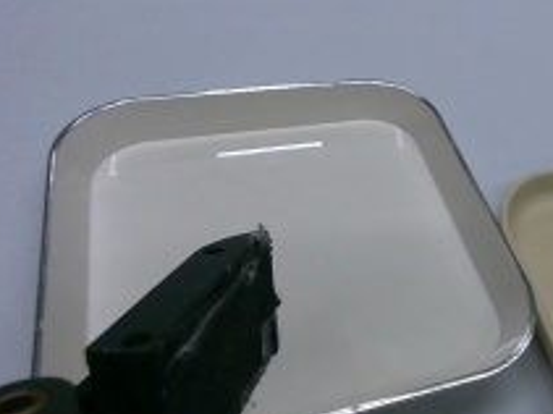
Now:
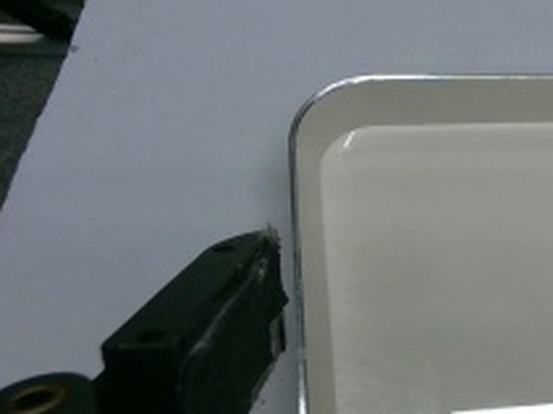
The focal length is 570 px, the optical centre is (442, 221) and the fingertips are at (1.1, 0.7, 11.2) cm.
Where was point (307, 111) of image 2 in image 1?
[67, 135]
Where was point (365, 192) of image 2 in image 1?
[132, 200]
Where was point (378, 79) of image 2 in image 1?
[140, 100]
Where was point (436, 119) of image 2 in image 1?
[204, 131]
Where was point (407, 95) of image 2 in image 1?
[173, 112]
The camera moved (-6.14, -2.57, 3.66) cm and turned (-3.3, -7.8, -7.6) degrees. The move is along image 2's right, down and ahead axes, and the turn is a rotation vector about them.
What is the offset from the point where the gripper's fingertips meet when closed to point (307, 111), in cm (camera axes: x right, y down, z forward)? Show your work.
In image 1: (67, 135)
Lens distortion: small
Without the rotation = (67, 135) rotated by (3.3, 7.8, 7.6) degrees = (181, 68)
Shift in x = 181 - 307 = -126 px
Pixels from centre = 181 - 442 = -261 px
Depth = (focal length * move right - pixels from centre * move ahead) / shift = (570 * (-6.14) - (-261) * 3.66) / (-126) = (-3499.8 - (-955.26)) / (-126) = -2544.54 / (-126) = 20.2 cm
Right of the camera = (x - centre x) * depth / focal length = (307 - 442) * 20.2 / 570 = -4.8 cm
Down from the camera = (y - centre y) * depth / focal length = (111 - 221) * 20.2 / 570 = -3.9 cm
Offset = (right, down, depth) - fingertips = (-4.8, -3.9, 20.2) - (1.1, 0.7, 11.2) = (-5.9, -4.6, 9.0) cm
Between the fingers? no
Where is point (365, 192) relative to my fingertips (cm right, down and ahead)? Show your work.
In image 1: (132, 200)
Lens distortion: small
Without the rotation = (132, 200) rotated by (3.3, 7.8, 7.6) degrees = (232, 136)
Shift in x = 232 - 365 = -133 px
Pixels from centre = 232 - 442 = -210 px
Depth = (focal length * move right - pixels from centre * move ahead) / shift = (570 * (-6.14) - (-210) * 3.66) / (-133) = (-3499.8 - (-768.6)) / (-133) = -2731.2 / (-133) = 20.5 cm
Right of the camera = (x - centre x) * depth / focal length = (365 - 442) * 20.5 / 570 = -2.8 cm
Down from the camera = (y - centre y) * depth / focal length = (192 - 221) * 20.5 / 570 = -1.0 cm
Offset = (right, down, depth) - fingertips = (-2.8, -1.0, 20.5) - (1.1, 0.7, 11.2) = (-3.9, -1.7, 9.3) cm
Between the fingers? no
